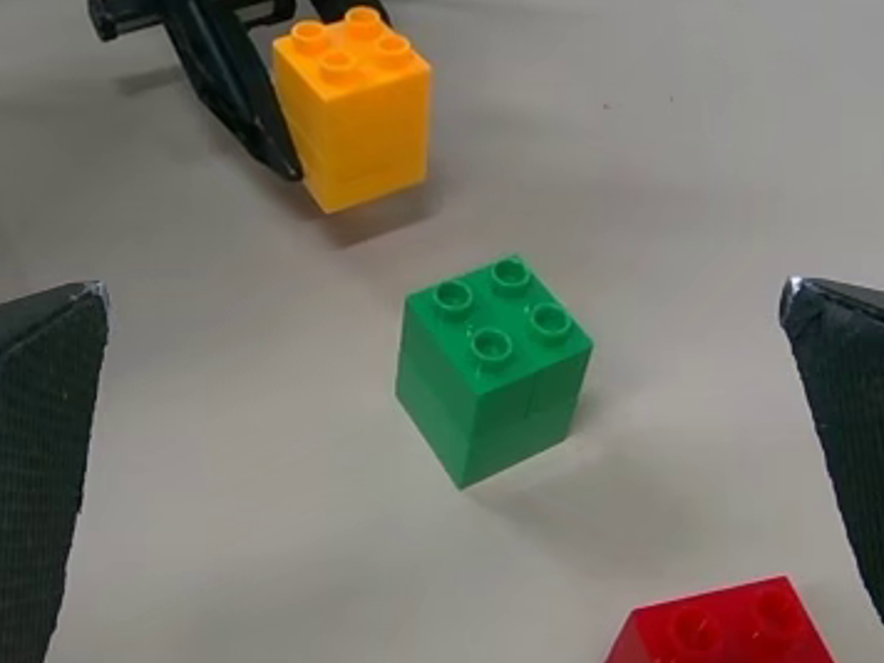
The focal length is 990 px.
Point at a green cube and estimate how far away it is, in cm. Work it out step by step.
Pixel: (495, 356)
Edges: (451, 278), (535, 453)
Apparent span = sqrt((535 - 451)^2 + (453 - 278)^2) = 194 px
Real span: about 4.4 cm
Distance = focal length * real span / apparent span = 990 * 4.4 / 194 = 22.5 cm
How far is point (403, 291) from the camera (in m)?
0.261
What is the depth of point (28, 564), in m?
0.077
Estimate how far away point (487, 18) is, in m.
0.358
